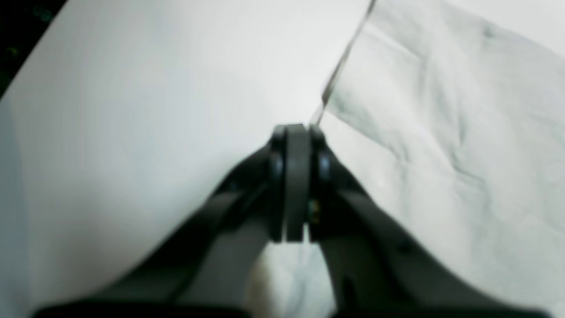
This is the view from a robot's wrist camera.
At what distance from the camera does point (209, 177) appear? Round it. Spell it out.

nineteen centimetres

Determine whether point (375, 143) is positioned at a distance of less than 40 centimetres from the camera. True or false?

true

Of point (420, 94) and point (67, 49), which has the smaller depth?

point (420, 94)

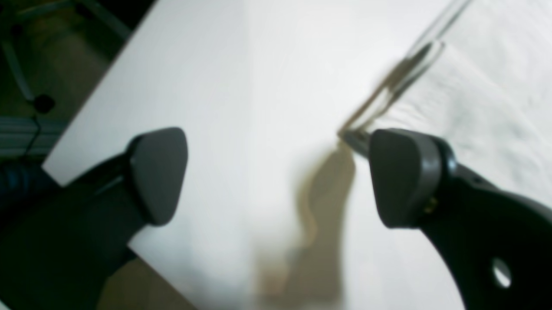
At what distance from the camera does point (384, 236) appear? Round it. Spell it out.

thirteen centimetres

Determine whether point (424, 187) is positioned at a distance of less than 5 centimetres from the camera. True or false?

false

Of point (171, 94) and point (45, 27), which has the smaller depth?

point (171, 94)

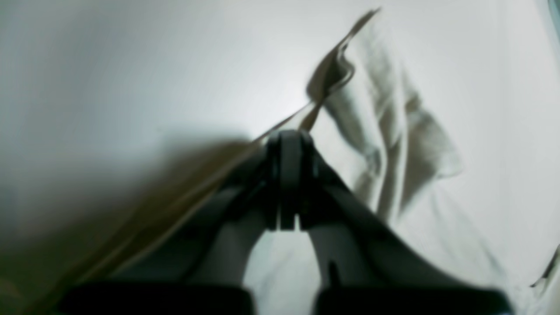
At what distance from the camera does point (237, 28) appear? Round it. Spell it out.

fourteen centimetres

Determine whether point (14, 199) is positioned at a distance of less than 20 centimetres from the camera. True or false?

true

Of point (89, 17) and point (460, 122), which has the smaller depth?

point (89, 17)

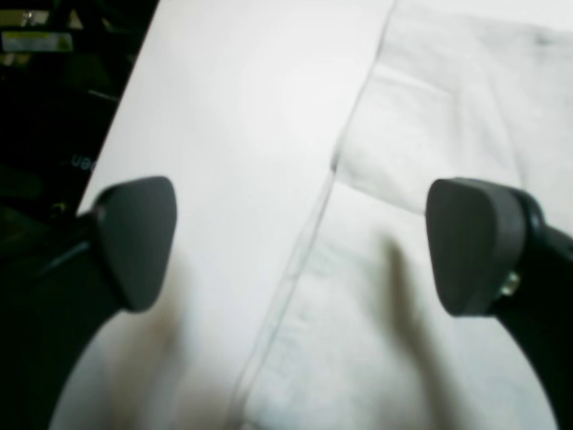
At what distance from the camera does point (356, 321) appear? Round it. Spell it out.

sixteen centimetres

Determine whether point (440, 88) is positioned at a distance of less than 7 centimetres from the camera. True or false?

false

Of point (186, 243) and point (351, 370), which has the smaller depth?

point (351, 370)

